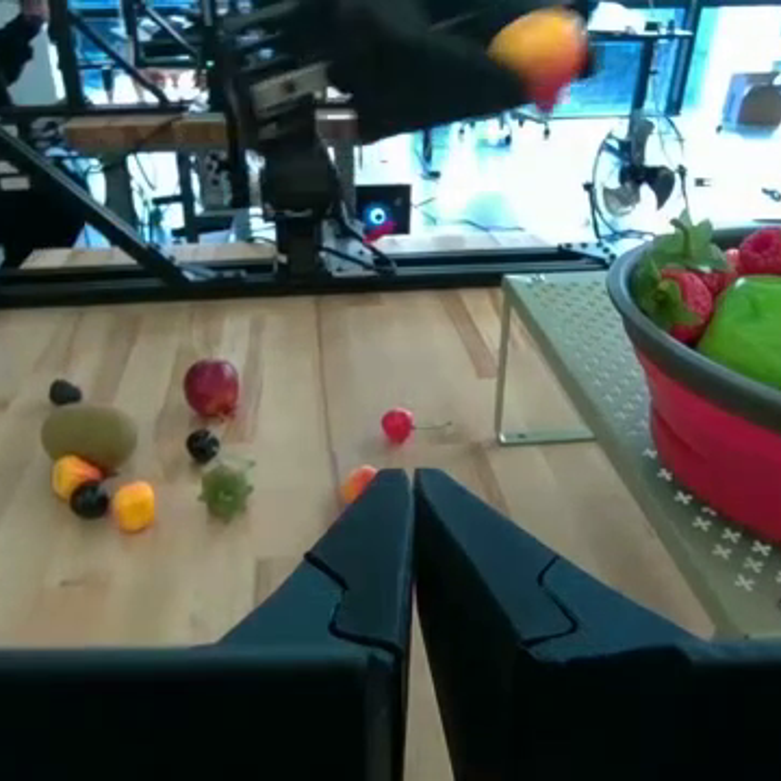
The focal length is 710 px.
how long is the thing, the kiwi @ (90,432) approx. 0.068m
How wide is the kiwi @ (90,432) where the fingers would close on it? approx. 0.038m
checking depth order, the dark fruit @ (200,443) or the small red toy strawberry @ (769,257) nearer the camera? the small red toy strawberry
